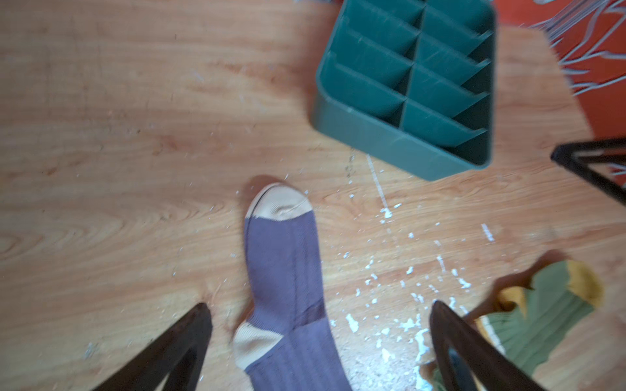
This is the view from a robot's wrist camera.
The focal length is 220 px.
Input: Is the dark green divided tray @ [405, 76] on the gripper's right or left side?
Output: right
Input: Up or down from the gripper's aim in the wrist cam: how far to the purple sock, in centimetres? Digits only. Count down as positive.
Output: 15.7
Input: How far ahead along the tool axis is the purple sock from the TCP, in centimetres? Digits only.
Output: 7.9
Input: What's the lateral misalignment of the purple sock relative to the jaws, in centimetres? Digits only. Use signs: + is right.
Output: -3.5
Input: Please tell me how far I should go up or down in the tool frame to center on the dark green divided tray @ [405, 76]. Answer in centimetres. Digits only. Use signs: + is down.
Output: -8.1
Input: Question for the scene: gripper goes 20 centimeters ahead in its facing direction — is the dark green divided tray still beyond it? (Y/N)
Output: Y
